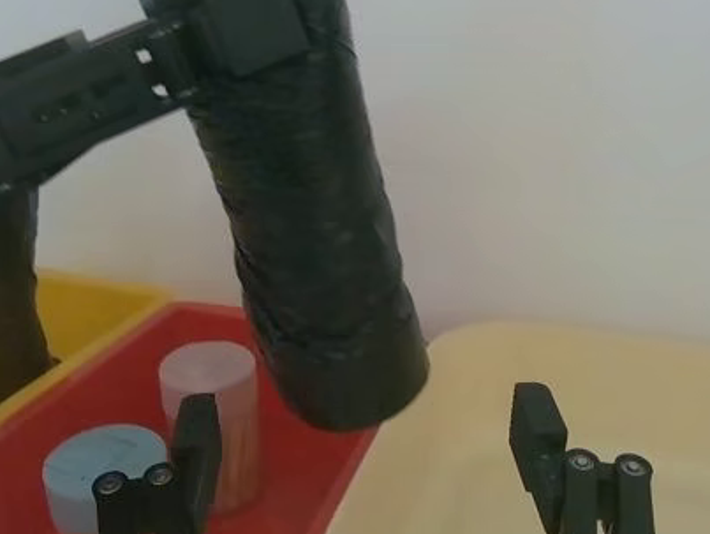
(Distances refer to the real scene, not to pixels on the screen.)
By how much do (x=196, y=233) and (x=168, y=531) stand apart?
13.97 inches

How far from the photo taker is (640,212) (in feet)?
1.20

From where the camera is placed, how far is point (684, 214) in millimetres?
358

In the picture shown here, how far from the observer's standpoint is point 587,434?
40.3 cm

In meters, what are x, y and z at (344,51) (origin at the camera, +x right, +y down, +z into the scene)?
(-0.003, -0.050, 0.162)

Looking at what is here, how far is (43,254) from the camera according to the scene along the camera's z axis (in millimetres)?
530

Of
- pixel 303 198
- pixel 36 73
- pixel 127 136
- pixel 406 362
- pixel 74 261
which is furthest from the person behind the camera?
pixel 74 261

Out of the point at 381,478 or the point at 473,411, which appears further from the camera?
the point at 473,411

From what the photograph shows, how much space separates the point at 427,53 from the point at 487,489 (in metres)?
0.24

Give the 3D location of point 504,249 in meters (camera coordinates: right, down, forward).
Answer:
(0.086, -0.010, 0.402)

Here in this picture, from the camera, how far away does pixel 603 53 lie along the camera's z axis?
34.0 centimetres

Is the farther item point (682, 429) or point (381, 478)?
point (682, 429)

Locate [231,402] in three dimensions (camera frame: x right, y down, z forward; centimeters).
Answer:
(-6.1, 6.7, 33.8)

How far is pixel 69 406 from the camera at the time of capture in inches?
14.13

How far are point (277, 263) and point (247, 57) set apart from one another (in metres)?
0.06

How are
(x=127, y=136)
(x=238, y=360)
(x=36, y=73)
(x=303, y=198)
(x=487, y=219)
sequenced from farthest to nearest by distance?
(x=127, y=136) > (x=487, y=219) > (x=238, y=360) > (x=303, y=198) > (x=36, y=73)

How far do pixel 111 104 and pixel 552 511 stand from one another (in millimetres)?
123

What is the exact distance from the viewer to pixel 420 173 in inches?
15.85

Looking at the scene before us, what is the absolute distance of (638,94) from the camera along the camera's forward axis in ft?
1.12

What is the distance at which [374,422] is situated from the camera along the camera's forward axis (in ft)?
0.67

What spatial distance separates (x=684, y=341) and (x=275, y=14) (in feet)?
1.05

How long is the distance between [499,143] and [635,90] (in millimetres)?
72
